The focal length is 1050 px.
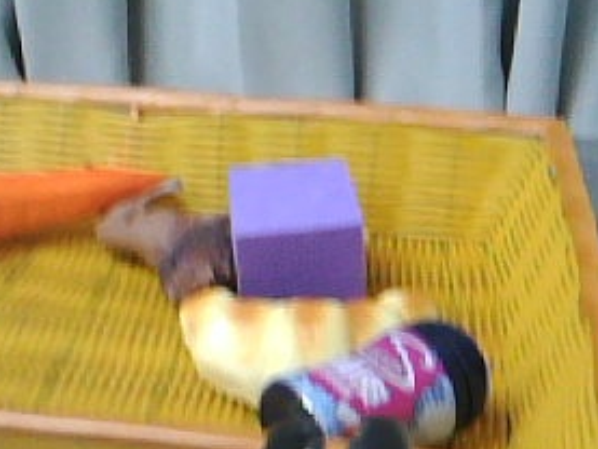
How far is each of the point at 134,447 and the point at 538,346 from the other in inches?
7.23

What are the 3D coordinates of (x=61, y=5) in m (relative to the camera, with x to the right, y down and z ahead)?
(-0.164, -0.151, 0.733)

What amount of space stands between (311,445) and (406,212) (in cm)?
47.9

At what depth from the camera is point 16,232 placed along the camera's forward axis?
552 mm

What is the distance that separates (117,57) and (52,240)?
224 millimetres

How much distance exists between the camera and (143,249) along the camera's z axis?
53.0 centimetres

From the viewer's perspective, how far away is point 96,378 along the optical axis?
0.472m

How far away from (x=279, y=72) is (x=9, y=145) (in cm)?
21.2

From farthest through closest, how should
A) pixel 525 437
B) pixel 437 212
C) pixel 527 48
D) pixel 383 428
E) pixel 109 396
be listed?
pixel 527 48, pixel 437 212, pixel 109 396, pixel 525 437, pixel 383 428

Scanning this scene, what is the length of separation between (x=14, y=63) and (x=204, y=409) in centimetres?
40.6

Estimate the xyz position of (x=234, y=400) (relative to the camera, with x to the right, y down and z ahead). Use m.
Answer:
(-0.028, 0.076, 0.457)

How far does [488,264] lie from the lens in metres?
0.549

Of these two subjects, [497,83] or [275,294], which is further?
[497,83]

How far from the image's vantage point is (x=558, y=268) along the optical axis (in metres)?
0.458

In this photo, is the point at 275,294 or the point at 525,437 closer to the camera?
the point at 525,437

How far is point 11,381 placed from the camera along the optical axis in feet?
1.536

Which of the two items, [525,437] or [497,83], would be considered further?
[497,83]

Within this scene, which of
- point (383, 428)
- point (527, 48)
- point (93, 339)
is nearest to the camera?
point (383, 428)

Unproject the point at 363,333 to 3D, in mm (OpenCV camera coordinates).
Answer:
(27, 46, 441)

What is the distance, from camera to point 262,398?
404 millimetres

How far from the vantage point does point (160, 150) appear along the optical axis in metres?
0.590

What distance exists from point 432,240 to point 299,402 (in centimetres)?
21.5

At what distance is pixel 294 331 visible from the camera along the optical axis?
0.437 m
